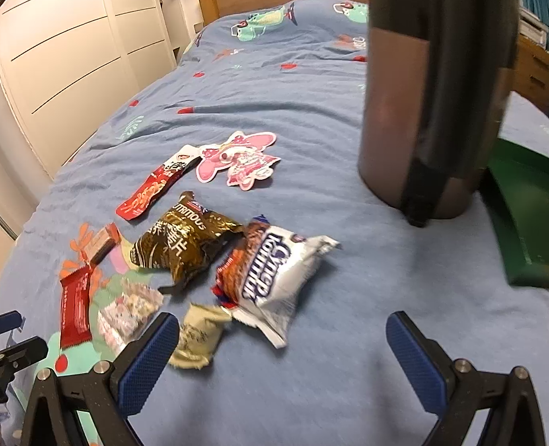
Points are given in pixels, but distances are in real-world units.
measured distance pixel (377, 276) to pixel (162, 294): 16.3 centimeters
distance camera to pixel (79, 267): 22.7 centimeters
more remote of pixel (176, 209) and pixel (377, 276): pixel (176, 209)
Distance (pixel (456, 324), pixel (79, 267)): 38.3 centimeters
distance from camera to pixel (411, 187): 18.3 centimeters
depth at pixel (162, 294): 17.2 centimeters
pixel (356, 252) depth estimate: 17.7 centimeters
